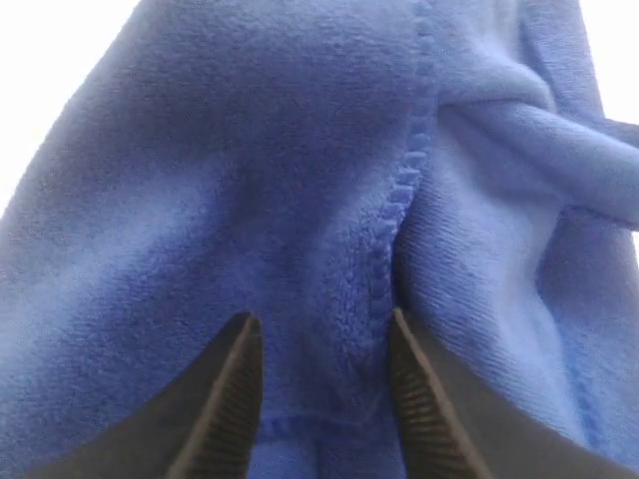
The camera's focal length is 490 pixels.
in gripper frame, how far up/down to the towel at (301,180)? Up by 0.036 m
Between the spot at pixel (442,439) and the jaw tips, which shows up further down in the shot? The spot at pixel (442,439)
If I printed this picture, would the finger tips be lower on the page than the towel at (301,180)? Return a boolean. True
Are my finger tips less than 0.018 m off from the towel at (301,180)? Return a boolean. False
